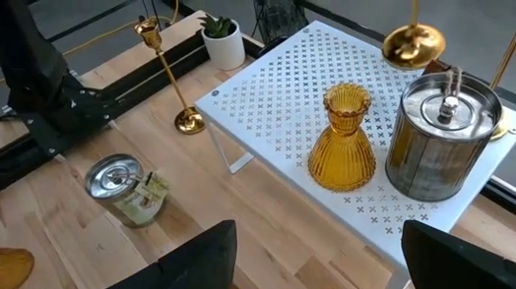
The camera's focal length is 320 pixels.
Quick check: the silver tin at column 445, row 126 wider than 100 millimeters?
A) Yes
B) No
B

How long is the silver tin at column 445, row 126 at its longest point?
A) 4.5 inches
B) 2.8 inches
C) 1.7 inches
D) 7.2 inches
A

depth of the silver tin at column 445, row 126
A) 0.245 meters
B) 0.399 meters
A

